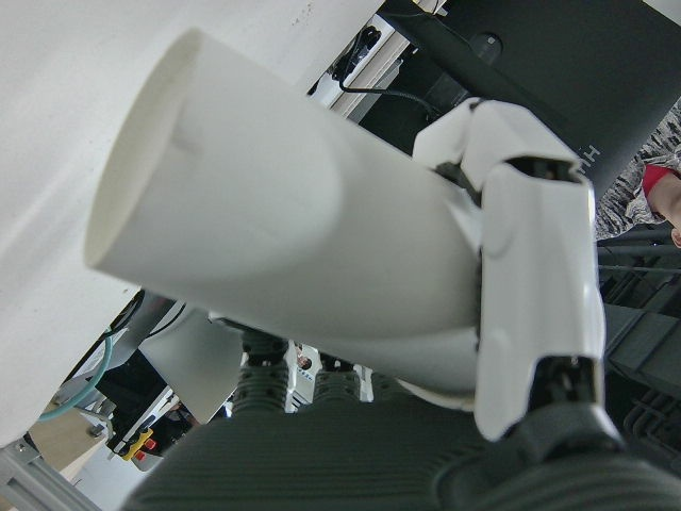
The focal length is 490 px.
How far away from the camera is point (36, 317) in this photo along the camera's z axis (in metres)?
0.317

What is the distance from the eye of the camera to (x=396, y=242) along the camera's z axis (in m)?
0.101

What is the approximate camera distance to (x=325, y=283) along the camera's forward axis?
0.098 meters

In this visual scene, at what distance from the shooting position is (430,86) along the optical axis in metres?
0.657

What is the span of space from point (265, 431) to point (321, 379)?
88 millimetres

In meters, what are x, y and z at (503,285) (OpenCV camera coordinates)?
(0.026, 0.004, 0.080)

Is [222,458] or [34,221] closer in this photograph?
[222,458]

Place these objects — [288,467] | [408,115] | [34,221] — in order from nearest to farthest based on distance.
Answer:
[288,467] < [34,221] < [408,115]

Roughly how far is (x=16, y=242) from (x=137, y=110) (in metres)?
0.179

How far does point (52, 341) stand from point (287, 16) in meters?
0.287

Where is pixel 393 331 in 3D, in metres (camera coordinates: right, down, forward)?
(0.011, 0.016, 0.106)

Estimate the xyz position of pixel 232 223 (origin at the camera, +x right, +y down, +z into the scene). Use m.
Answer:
(-0.020, -0.007, 0.089)

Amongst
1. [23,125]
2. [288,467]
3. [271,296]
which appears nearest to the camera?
[288,467]

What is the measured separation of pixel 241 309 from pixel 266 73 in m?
0.048

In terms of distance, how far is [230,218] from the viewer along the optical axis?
0.088m

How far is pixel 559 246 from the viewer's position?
0.255 feet

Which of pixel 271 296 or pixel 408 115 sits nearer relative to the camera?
pixel 271 296

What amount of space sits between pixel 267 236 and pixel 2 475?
0.488 m

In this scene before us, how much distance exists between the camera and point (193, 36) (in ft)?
0.308

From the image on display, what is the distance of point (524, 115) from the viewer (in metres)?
0.096

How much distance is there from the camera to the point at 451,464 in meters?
0.078

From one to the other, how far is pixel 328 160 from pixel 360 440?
2.04 inches

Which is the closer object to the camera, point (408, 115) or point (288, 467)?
point (288, 467)
